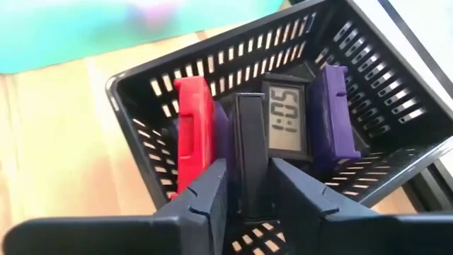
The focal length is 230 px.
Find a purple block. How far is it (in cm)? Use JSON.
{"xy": [333, 112], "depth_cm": 13.4}
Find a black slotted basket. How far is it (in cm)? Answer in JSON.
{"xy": [141, 92], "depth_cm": 12.4}
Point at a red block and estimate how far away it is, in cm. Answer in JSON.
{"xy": [192, 134], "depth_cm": 10.2}
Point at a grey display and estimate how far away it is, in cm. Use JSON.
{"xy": [287, 121], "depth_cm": 15.3}
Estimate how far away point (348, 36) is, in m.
0.149
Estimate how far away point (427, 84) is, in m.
0.124
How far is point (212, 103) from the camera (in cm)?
13.0
